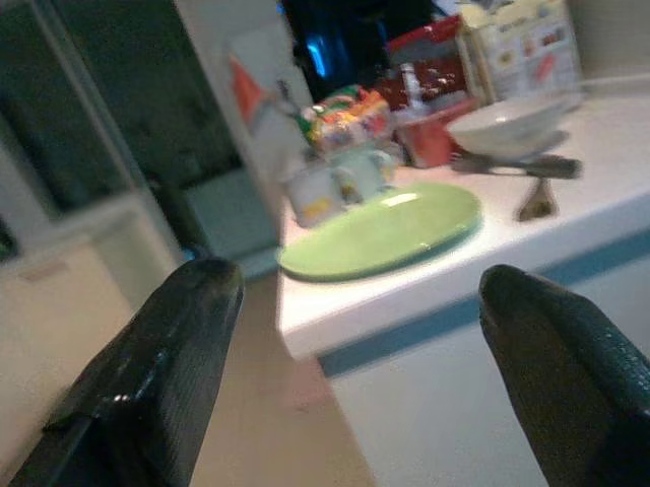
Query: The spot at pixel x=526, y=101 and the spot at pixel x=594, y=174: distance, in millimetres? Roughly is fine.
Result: 219 millimeters
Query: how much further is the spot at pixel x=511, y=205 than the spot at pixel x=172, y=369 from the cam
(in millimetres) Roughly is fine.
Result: 368 millimeters
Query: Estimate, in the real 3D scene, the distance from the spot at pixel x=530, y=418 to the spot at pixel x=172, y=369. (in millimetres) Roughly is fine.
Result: 67 millimeters
